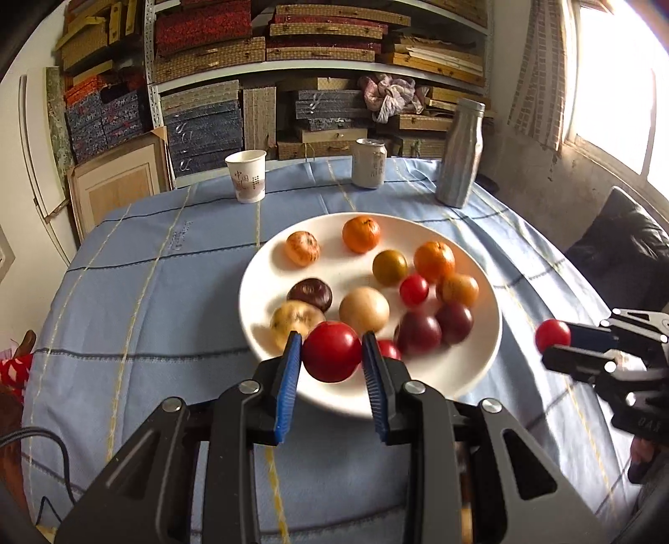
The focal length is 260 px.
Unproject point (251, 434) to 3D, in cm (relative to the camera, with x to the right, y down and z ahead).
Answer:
(-2.3, 4.7, 6.4)

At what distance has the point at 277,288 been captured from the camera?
0.261 meters

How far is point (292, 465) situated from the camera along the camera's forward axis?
0.149m

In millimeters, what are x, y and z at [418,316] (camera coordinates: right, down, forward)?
(69, 33, 194)

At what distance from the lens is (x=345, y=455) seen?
0.511 ft

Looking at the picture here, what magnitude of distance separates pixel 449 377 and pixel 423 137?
1.392 meters

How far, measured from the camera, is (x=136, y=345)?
0.686 ft

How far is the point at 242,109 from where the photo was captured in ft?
3.314

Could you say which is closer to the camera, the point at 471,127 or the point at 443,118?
the point at 471,127

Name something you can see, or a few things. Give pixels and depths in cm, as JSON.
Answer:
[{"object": "blue tablecloth", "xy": [159, 292], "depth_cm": 26.6}, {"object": "big red tomato", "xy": [333, 350], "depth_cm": 11.1}, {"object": "tall silver bottle", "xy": [459, 152], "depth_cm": 37.8}, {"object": "big white plate", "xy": [481, 347], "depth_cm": 19.4}, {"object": "paper cup", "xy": [246, 175], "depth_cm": 39.1}, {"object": "can", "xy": [368, 162], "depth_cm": 43.6}]

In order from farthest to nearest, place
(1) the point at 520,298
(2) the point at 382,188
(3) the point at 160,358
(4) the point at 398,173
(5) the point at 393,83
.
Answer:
(5) the point at 393,83 → (4) the point at 398,173 → (2) the point at 382,188 → (1) the point at 520,298 → (3) the point at 160,358

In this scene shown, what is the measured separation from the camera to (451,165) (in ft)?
1.312

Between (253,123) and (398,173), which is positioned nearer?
(398,173)

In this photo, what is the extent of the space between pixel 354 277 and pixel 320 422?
6.24 inches

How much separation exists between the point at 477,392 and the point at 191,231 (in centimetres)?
43.4

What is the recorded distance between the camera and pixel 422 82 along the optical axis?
1.079 m

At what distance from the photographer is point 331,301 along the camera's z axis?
9.50 inches

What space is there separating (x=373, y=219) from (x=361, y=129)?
1.113 m
